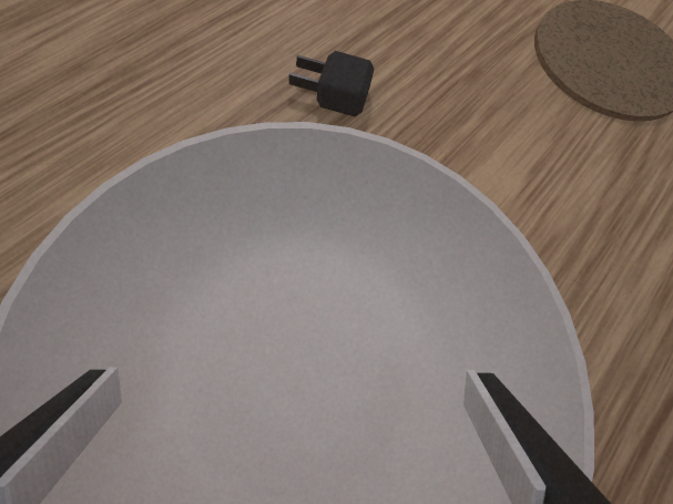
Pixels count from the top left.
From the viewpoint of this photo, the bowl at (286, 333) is 16.7 centimeters away.
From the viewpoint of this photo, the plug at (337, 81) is 20.6 centimeters away.
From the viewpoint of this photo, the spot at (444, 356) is 16.7 centimeters away.
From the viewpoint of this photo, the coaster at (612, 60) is 25.5 centimeters away.
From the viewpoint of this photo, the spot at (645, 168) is 22.8 centimeters away.
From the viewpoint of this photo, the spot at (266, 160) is 17.1 centimeters away.
